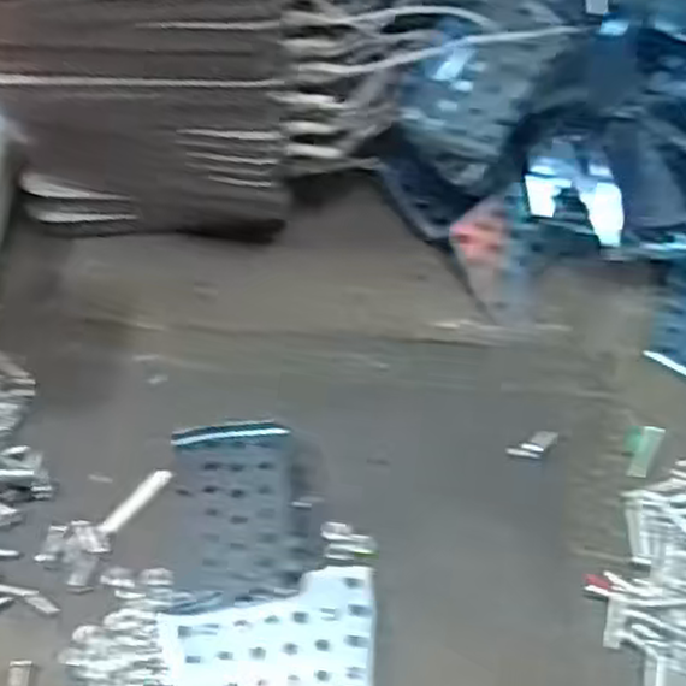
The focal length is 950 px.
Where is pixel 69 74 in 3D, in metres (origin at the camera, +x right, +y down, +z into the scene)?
(-0.097, -0.095, 0.349)

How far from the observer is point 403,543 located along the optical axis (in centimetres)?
34.1

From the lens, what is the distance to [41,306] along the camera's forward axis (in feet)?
1.29

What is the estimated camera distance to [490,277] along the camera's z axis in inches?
15.62

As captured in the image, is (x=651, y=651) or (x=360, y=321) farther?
(x=360, y=321)

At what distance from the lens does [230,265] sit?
0.41 m

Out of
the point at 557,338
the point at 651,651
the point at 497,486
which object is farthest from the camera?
the point at 557,338

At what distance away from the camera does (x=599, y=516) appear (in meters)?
0.35

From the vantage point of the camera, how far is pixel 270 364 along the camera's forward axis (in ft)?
1.26

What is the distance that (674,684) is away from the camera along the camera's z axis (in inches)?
12.38

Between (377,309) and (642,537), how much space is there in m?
0.14

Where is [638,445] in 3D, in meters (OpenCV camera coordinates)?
(0.114, 0.040, 0.363)

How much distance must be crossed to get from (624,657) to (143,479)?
0.18 meters

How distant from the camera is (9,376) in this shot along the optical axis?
36.9 cm

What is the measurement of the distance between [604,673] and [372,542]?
9.3 centimetres

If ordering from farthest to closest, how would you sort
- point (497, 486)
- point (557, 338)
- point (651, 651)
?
point (557, 338) → point (497, 486) → point (651, 651)

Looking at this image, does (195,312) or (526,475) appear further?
(195,312)

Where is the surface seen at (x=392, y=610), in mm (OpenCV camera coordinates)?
(18, 94, 326)

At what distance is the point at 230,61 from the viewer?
0.34 m

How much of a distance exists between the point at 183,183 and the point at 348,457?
0.414 feet

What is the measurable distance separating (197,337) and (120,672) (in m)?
0.14

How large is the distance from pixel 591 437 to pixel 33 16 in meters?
0.25

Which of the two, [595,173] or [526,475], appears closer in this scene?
[526,475]
